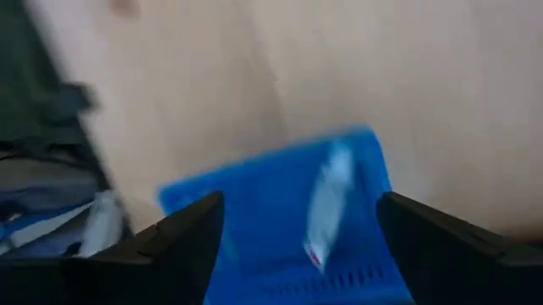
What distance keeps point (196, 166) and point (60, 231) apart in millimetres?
156

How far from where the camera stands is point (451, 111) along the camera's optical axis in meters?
0.194

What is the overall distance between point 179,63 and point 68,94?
0.372ft

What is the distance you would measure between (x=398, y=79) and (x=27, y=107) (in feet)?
1.087

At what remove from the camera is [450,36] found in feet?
0.597

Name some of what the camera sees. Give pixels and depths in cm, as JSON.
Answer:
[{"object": "white tube", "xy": [327, 203], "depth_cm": 19.1}]

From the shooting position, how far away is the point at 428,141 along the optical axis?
20.2 cm

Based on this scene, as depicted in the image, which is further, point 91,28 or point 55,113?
point 55,113

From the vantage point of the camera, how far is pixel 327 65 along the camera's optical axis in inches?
7.98

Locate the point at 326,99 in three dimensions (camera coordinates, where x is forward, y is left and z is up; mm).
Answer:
(210, -40, 42)

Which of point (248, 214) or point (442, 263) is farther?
point (248, 214)

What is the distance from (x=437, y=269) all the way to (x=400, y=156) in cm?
14.8

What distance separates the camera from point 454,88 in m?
0.190

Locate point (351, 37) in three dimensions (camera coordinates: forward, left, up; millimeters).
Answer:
(194, -55, 83)

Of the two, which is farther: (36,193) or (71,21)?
(36,193)

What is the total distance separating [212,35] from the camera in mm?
214

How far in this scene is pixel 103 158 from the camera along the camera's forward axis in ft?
0.871

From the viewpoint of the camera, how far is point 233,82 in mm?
220
